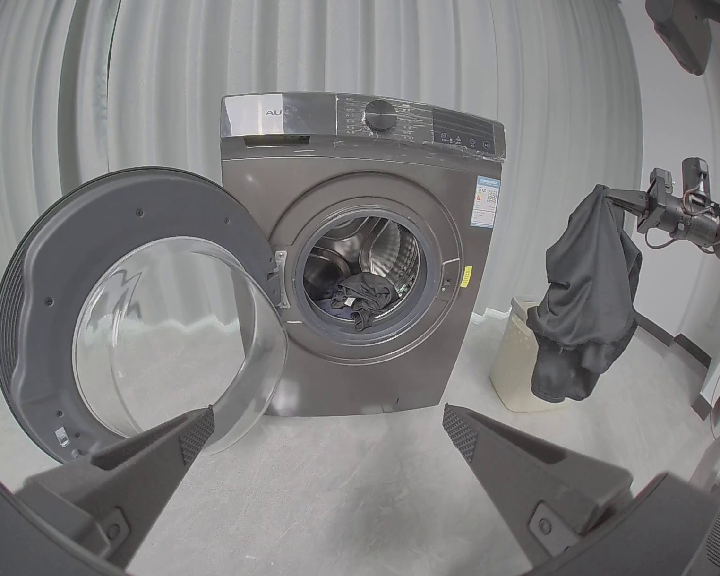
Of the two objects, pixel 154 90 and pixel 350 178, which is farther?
pixel 154 90

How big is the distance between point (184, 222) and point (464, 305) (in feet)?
2.06

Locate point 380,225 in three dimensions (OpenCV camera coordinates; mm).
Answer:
(67, -201, 785)

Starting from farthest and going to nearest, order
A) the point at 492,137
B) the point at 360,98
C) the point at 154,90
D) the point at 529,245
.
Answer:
1. the point at 529,245
2. the point at 154,90
3. the point at 492,137
4. the point at 360,98

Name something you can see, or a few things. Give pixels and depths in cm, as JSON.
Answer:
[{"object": "laundry basket", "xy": [518, 358], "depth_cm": 76.8}]

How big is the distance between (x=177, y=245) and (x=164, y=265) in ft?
0.10

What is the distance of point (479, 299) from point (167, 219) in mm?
1478

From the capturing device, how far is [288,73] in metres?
0.73

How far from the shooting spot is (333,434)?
0.67 meters

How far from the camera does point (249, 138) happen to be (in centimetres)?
37.6

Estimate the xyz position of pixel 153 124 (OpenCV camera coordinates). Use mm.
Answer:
(-810, -675, 655)

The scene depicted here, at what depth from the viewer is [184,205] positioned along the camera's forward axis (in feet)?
0.79

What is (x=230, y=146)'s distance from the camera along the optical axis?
37.2cm

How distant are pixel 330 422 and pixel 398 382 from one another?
0.810 ft

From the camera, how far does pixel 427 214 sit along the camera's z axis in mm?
511

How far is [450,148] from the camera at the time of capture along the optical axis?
442 mm

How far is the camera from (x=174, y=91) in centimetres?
62.4

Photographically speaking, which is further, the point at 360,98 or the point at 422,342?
the point at 422,342
